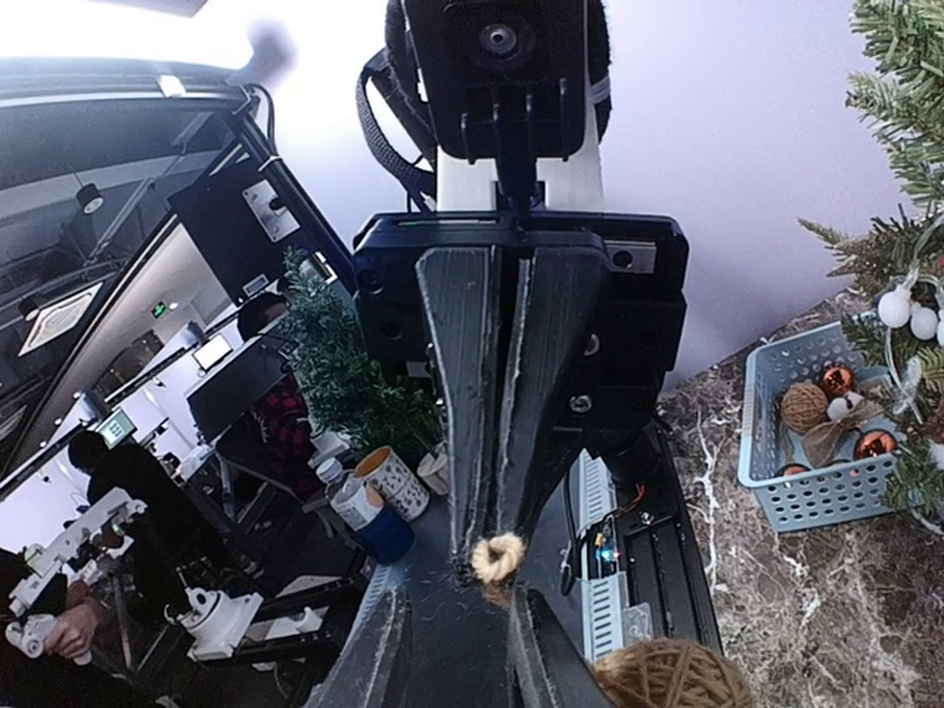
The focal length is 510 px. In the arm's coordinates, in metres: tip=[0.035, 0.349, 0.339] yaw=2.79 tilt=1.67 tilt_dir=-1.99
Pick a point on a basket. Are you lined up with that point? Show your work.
Basket: pixel (841, 493)
Going straight down, the gripper lands: below the picture
Error right in the picture ~ 0.190 m
Error up in the picture ~ 0.199 m
Picture right, in the arm's axes = (cos(yaw), sin(yaw)) = (cos(2.79), sin(2.79)) = (-0.939, 0.344)
Picture up, in the arm's axes = (-sin(yaw), cos(yaw)) = (-0.344, -0.939)
Move = error right * picture right + error up * picture up = 0.190 * (-0.939, 0.344) + 0.199 * (-0.344, -0.939) = (-0.247, -0.122) m
Goal = tip + move = (0.035, 0.349) + (-0.247, -0.122) = (-0.212, 0.227) m
Distance to move = sqrt((-0.247)**2 + (-0.122)**2) = 0.275 m
Lined up (within 0.02 m)? 0.275 >= 0.02, so no
